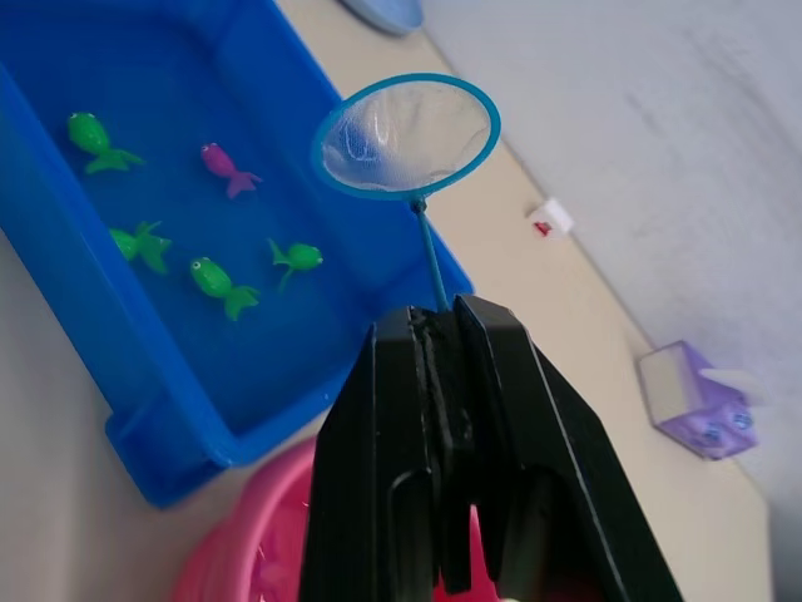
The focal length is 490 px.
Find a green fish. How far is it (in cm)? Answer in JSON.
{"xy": [209, 276], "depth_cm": 24.6}
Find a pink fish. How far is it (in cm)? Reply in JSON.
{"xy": [218, 162], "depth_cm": 29.3}
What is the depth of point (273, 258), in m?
0.296
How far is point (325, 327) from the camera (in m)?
0.298
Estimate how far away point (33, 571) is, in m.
0.173
